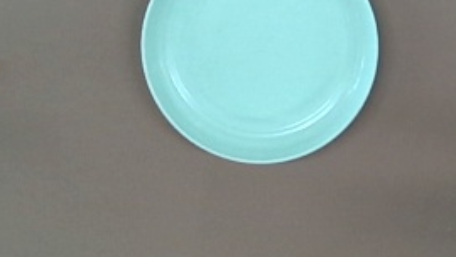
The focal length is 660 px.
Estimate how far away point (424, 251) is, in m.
0.606
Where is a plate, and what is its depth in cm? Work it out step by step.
Location: (260, 41)
Opposite edges: (142, 46), (377, 46)
Apparent size = 377 − 142 = 235 px
Real size ≈ 19.8 cm
Distance from the camera = focal length × real size ÷ apparent size = 660 × 19.8 ÷ 235 = 55.6 cm
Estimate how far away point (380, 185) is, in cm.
59.5
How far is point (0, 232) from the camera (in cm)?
61.6
